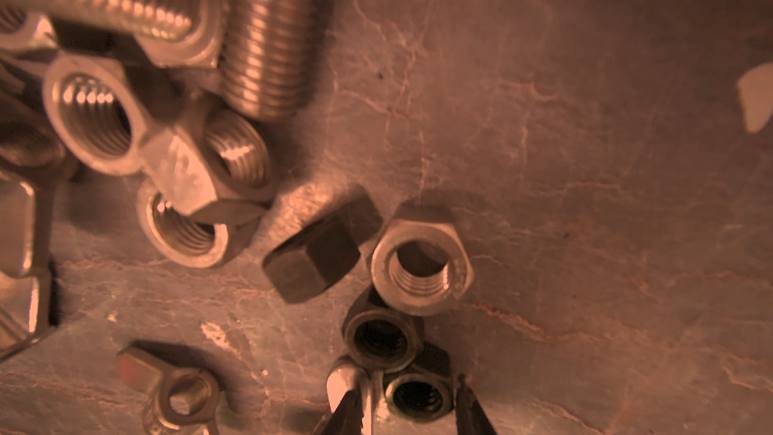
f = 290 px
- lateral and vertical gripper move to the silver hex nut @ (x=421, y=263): 0.005 m to the right, 0.045 m up
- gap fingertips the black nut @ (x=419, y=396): 0.007 m
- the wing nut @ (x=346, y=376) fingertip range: 0.021 m
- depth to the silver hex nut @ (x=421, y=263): 0.082 m
